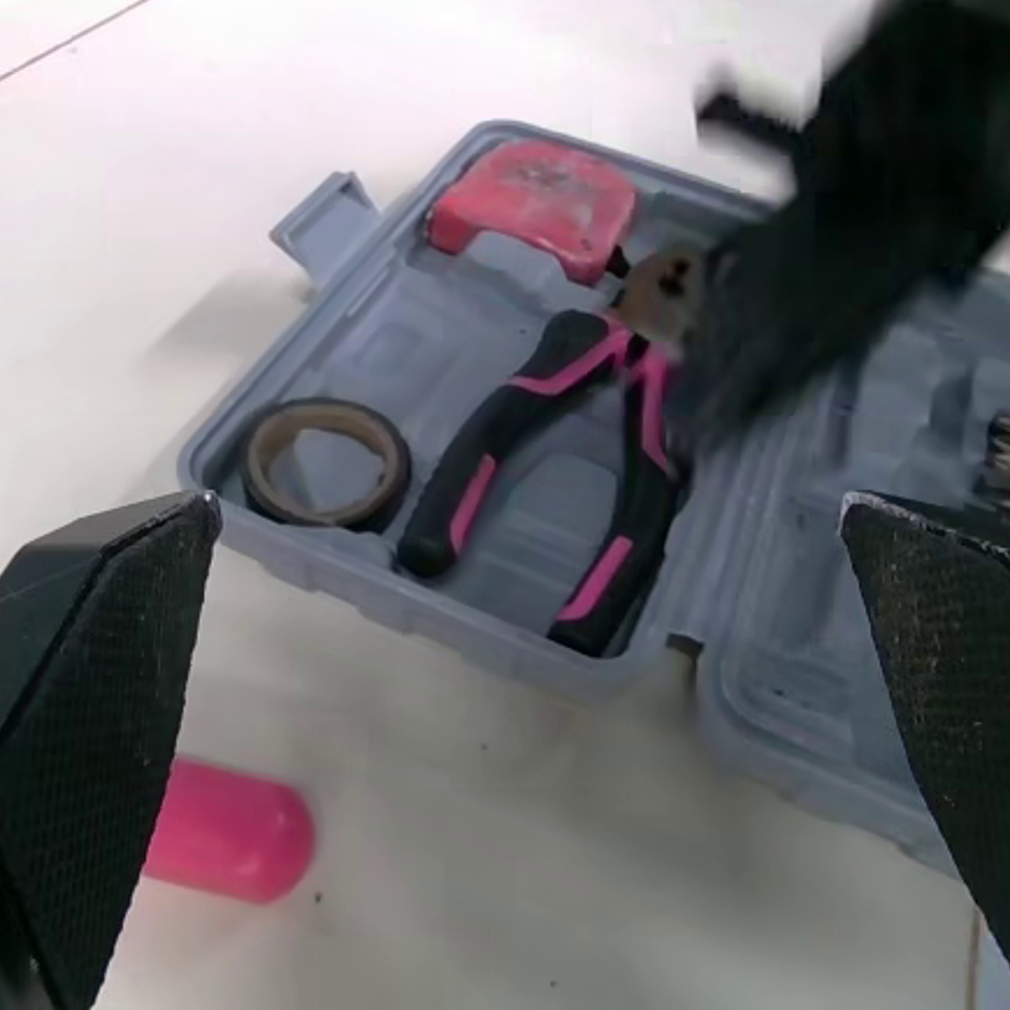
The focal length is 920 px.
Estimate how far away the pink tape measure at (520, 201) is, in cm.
30.5
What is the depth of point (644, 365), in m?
0.262
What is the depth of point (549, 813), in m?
0.190
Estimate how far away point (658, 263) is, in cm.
29.0
